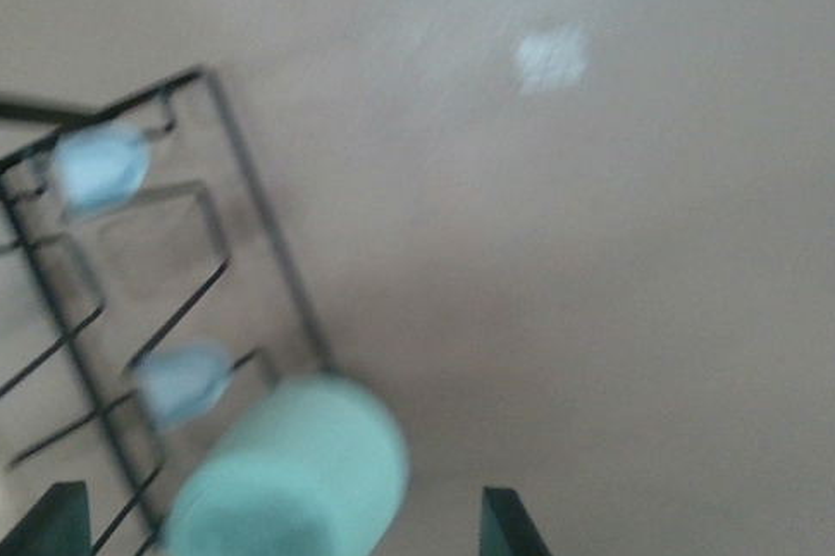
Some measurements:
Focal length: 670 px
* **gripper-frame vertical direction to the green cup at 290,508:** down
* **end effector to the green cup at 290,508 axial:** 7 cm
